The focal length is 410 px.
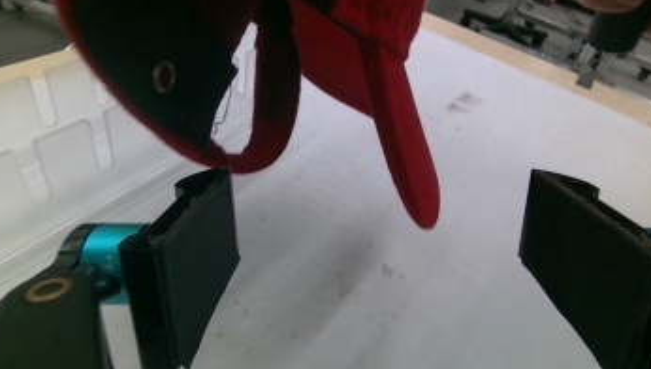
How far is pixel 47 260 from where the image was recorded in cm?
24.1

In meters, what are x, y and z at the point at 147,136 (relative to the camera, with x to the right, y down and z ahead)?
(-0.118, -0.032, 0.274)

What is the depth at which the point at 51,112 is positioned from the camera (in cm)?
27.9

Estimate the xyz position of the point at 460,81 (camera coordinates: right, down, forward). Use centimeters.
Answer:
(15.6, -11.9, 46.5)

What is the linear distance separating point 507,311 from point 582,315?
7.93 inches

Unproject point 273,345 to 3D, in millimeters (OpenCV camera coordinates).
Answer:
(-28, 87, 224)

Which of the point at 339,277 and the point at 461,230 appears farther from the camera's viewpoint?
the point at 461,230

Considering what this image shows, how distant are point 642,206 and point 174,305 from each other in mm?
416

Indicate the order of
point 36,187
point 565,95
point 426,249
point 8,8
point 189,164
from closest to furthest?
point 36,187
point 426,249
point 189,164
point 565,95
point 8,8

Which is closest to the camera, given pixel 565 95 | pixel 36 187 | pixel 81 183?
pixel 36 187

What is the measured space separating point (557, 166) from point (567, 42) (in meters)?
2.335

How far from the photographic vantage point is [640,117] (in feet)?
1.585

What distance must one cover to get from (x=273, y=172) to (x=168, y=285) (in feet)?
0.806

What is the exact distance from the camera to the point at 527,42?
2126 millimetres

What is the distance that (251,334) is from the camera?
22.7 centimetres

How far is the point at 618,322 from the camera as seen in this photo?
6.6 cm

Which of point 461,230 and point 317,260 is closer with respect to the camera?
point 317,260

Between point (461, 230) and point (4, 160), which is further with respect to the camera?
point (461, 230)

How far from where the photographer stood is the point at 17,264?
0.238m

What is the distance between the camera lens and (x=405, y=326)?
24.1 centimetres

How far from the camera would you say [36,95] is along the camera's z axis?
266mm

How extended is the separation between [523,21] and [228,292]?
2.698 m

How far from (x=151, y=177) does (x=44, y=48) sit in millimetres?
1663
